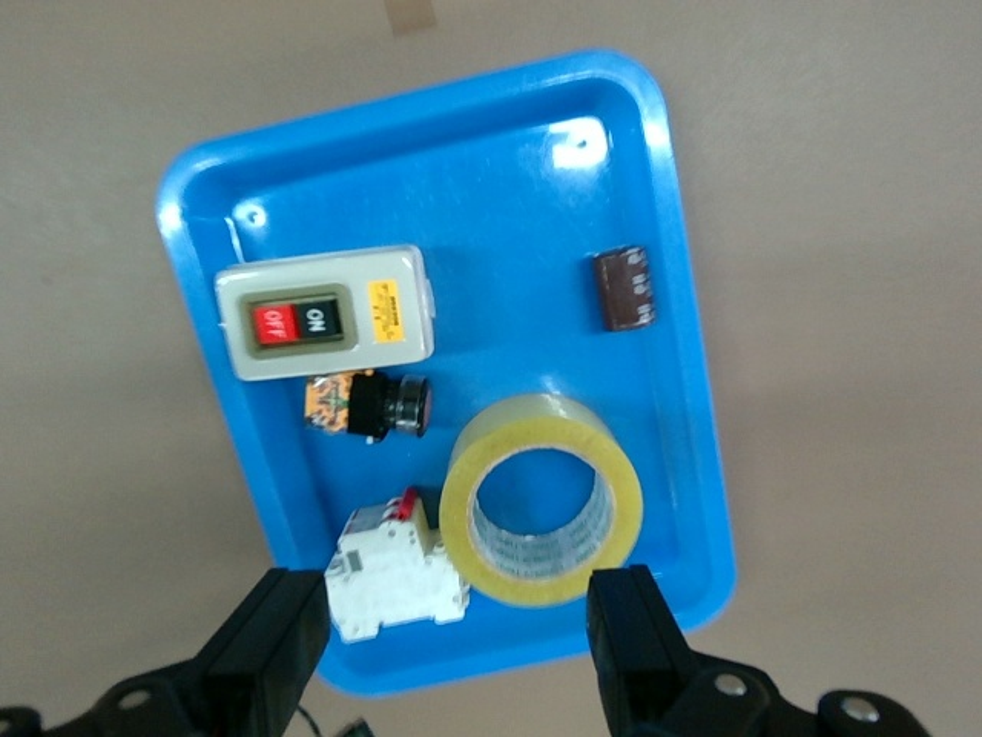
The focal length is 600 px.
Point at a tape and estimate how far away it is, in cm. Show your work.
Pixel: (519, 568)
Edges: (455, 564), (612, 439)
Span in pixels = √((612 - 455)² + (564 - 439)²) = 201 px
True span ≈ 11.0 cm
Distance = focal length × true span / span in pixels = 600 × 11.0 / 201 = 32.8 cm
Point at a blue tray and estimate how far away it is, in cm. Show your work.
Pixel: (527, 169)
Edges: (223, 407), (698, 329)
Span in pixels = √((698 - 223)² + (407 - 329)²) = 481 px
True span ≈ 26.2 cm
Distance = focal length × true span / span in pixels = 600 × 26.2 / 481 = 32.7 cm
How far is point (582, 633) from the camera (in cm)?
36.3
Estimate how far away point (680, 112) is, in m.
0.322
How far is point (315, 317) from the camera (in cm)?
28.9
